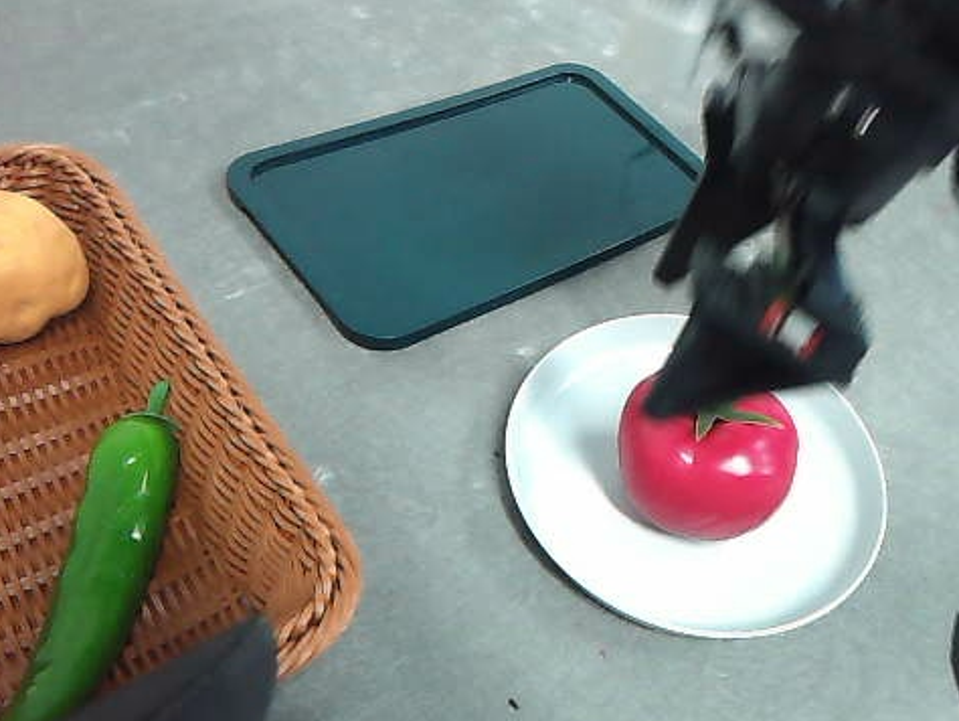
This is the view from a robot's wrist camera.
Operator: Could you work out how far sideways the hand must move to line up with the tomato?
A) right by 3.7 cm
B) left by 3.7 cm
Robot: A) right by 3.7 cm
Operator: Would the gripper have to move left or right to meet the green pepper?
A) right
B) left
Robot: B) left
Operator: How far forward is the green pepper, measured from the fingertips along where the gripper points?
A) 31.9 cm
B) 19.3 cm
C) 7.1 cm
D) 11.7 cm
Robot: B) 19.3 cm
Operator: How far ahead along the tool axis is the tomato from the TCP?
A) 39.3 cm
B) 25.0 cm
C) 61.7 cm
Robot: B) 25.0 cm
